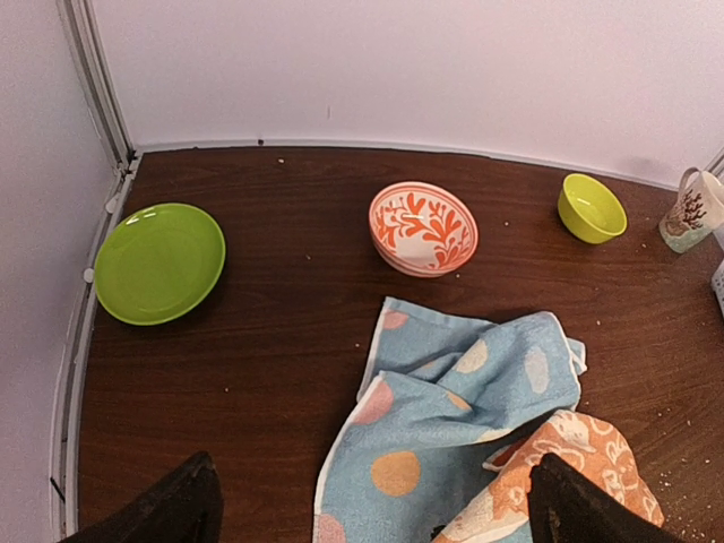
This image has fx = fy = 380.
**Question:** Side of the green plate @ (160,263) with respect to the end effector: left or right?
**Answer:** Going by the photo, left.

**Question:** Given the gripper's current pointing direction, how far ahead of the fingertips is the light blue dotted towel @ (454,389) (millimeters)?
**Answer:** Looks like 197 mm.

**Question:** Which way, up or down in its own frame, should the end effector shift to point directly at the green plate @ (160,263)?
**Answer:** To aim directly at the green plate @ (160,263), the end effector must shift, in its own frame, down.

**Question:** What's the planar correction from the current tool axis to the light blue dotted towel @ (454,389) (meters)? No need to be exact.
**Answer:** Go 0.07 m to the right and 0.14 m down.

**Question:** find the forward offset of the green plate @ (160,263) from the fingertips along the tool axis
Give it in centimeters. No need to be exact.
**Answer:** About 28 cm along the axis.

